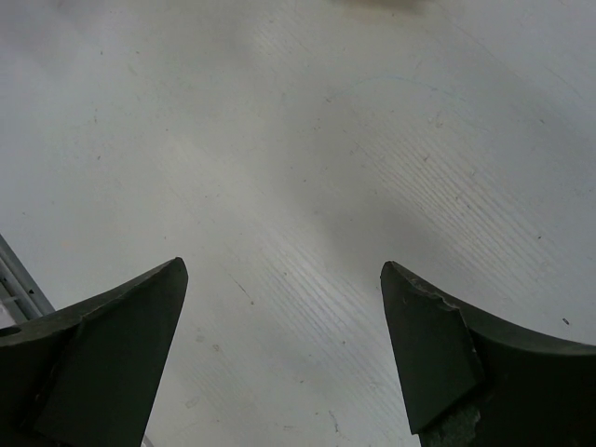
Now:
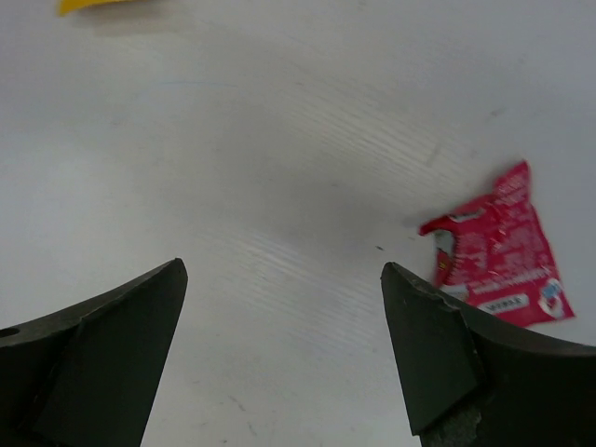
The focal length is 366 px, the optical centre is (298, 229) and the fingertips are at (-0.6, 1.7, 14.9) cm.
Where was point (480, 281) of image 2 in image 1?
out of view
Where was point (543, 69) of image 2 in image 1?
out of view
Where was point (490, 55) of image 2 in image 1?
out of view
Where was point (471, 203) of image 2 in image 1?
out of view
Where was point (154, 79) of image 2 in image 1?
[385, 72]
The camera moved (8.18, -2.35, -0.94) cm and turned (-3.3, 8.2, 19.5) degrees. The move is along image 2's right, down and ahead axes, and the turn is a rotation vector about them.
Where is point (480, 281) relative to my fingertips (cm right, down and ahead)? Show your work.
Same point in image 1: out of view, so can't triangulate
Depth by eye: about 22.7 cm
Right of the camera = (x - centre x) * depth / focal length = (480 - 298) * 22.7 / 366 = 11.3 cm
Down from the camera = (y - centre y) * depth / focal length = (281 - 229) * 22.7 / 366 = 3.2 cm
From the fingertips = (right, down, depth) - fingertips = (11.3, 3.2, 22.7) - (-0.6, 1.7, 14.9) = (11.9, 1.5, 7.8) cm
Between the fingers? no
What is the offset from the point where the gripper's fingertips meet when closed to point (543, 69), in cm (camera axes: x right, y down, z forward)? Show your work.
Same point in image 1: out of view, so can't triangulate
Depth by eye: about 21.3 cm
Right of the camera: about 14.5 cm
Down from the camera: about -9.4 cm
From the fingertips = (right, down, depth) - fingertips = (14.5, -9.4, 21.3) - (-0.6, 1.7, 14.9) = (15.1, -11.1, 6.4) cm
Between the fingers? no
